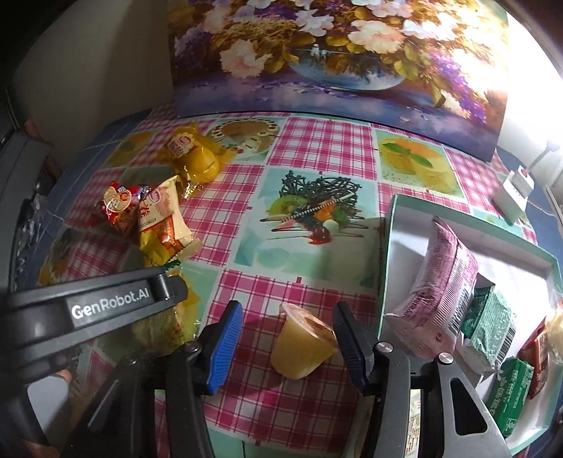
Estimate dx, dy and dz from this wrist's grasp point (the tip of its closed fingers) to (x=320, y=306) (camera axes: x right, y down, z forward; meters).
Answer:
(0.025, 0.006, 0.024)

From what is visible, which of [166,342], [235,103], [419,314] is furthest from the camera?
[235,103]

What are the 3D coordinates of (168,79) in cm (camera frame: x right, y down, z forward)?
(-29.0, -41.6, 35.4)

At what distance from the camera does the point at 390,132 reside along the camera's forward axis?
0.855 feet

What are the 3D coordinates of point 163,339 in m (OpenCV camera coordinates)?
(-0.090, 0.068, 0.132)

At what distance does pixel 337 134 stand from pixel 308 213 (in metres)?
0.145

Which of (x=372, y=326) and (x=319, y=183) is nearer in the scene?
(x=372, y=326)

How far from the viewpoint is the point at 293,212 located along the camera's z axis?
0.195 m

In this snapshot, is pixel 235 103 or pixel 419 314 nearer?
pixel 419 314

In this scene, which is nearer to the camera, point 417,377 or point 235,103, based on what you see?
point 417,377

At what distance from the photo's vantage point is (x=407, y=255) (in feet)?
0.536

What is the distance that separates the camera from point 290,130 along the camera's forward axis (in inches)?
10.47

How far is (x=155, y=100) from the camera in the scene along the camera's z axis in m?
0.401

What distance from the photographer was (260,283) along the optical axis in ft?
0.542

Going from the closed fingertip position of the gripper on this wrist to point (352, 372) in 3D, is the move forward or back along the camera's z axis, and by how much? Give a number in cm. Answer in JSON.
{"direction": "back", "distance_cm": 5.6}

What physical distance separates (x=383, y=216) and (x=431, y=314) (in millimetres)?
108

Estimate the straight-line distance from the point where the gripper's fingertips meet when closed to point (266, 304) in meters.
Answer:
0.032

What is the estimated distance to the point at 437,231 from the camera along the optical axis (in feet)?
0.467

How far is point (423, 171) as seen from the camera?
0.708 feet

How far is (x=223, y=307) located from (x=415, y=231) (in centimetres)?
17.7

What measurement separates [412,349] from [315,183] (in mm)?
174

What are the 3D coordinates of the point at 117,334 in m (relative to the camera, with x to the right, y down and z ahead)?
(-0.157, 0.081, 0.145)

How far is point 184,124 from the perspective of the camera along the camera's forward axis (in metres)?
0.316

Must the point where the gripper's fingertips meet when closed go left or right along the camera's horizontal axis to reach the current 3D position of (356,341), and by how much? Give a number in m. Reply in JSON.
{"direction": "right", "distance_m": 0.028}

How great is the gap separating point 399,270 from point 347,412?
116 mm

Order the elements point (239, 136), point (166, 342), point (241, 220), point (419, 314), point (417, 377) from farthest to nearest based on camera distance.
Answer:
point (239, 136)
point (241, 220)
point (166, 342)
point (419, 314)
point (417, 377)

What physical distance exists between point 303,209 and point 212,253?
91 mm
